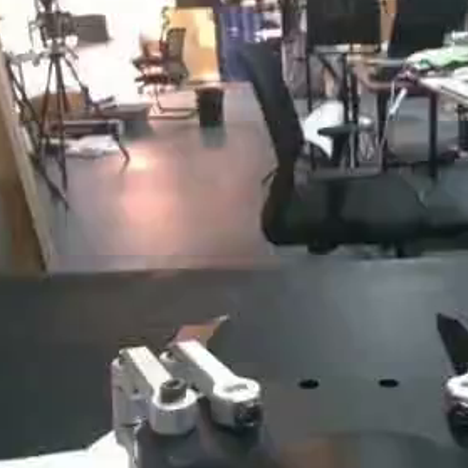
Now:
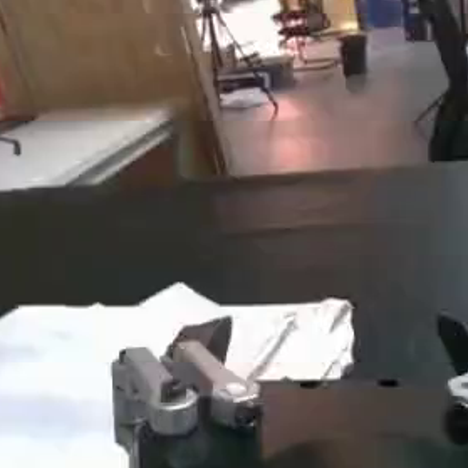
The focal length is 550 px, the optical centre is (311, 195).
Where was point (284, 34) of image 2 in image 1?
[142, 80]
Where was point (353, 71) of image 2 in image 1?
[208, 124]
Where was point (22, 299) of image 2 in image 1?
out of view
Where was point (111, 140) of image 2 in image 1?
out of view
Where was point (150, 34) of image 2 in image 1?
out of view
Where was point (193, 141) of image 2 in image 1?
[3, 212]
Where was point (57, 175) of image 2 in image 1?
out of view
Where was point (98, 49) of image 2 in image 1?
out of view
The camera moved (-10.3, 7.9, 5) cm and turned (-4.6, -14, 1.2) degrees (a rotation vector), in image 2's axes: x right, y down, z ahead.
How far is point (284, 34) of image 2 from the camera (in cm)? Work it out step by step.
Same point in image 1: (142, 80)
Lens distortion: small
Without the rotation = (142, 80) rotated by (4.6, 14, -1.2) degrees = (277, 41)
Disparity in x = 277 - 284 = -7 px, too small to triangulate
Estimated depth ≈ 623.5 cm
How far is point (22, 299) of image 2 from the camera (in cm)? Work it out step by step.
Same point in image 1: out of view, so can't triangulate
Estimated depth ≈ 52.6 cm
